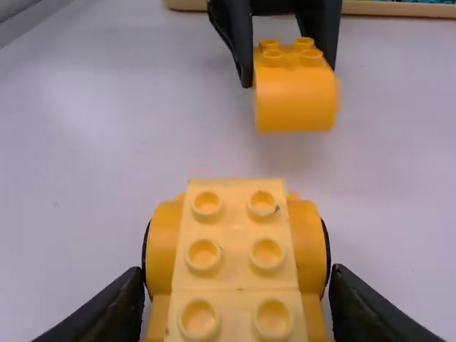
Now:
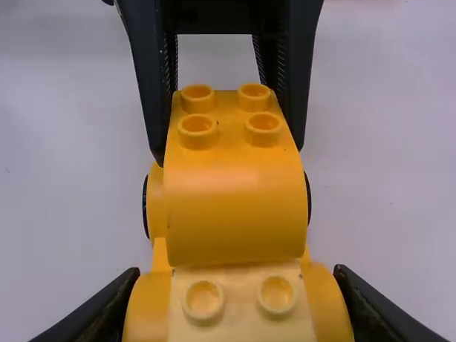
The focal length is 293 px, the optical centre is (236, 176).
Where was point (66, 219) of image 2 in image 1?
[110, 271]
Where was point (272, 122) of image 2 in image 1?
moved
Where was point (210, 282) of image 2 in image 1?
moved
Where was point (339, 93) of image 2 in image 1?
[423, 141]
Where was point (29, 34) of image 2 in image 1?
[94, 45]
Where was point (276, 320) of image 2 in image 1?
moved
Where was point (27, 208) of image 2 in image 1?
[71, 250]
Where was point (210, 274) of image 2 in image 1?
moved
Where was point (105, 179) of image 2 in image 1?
hidden
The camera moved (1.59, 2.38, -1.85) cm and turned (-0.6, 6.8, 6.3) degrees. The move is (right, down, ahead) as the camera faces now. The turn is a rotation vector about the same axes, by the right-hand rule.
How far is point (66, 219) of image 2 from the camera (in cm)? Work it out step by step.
In image 1: (110, 271)
Lens distortion: small
Without the rotation = (110, 271) rotated by (0.6, -6.8, -6.3) degrees = (79, 289)
Parallax in y = 289 − 219 = 70 px
Pixels from centre = 289 − 176 = 113 px
Depth = (focal length × move down − pixels from centre × move ahead) / parallax = (293 × 2.38 − 113 × (-1.85)) / 70 = (697.34 − (-209.05)) / 70 = 906.39 / 70 = 12.9 cm
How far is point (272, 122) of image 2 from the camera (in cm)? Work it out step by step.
In image 1: it moved, so can't triangulate
Estimated depth ≈ 7.6 cm
